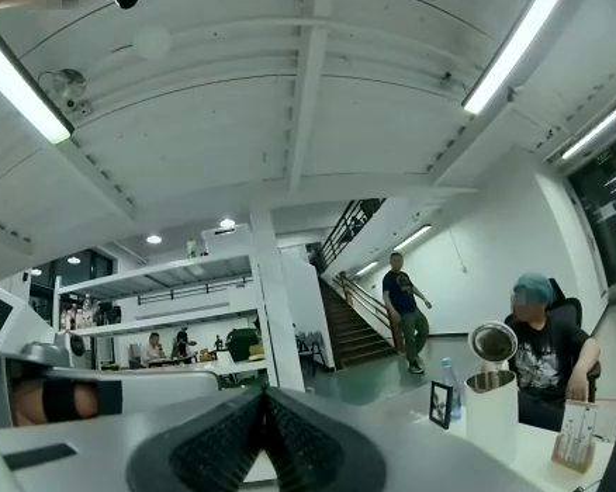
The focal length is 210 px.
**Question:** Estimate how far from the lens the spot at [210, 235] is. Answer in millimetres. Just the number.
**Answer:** 1721

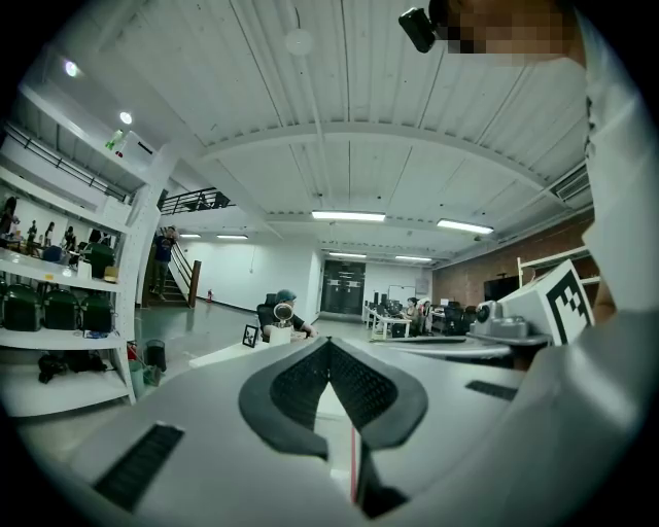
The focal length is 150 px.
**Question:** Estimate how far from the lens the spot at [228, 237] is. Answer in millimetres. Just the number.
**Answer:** 4433

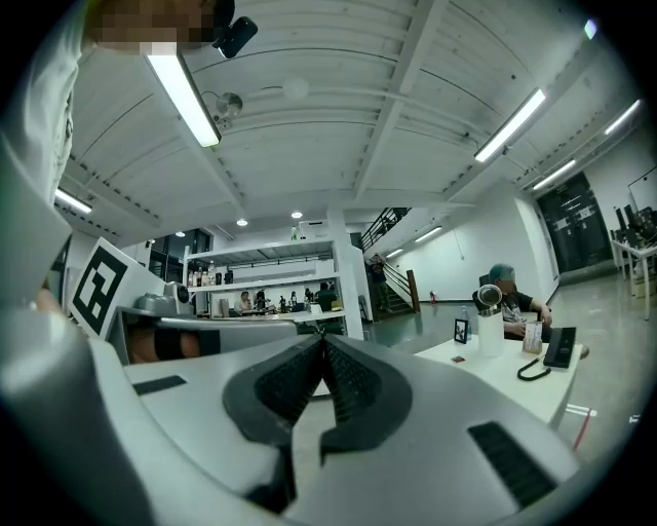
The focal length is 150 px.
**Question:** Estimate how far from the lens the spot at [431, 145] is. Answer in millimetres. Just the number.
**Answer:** 1579

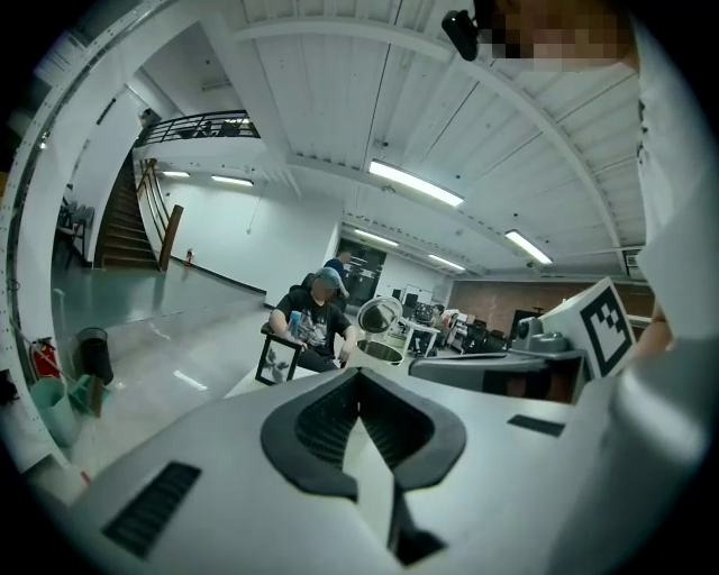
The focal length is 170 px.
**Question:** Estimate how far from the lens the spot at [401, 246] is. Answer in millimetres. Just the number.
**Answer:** 4515

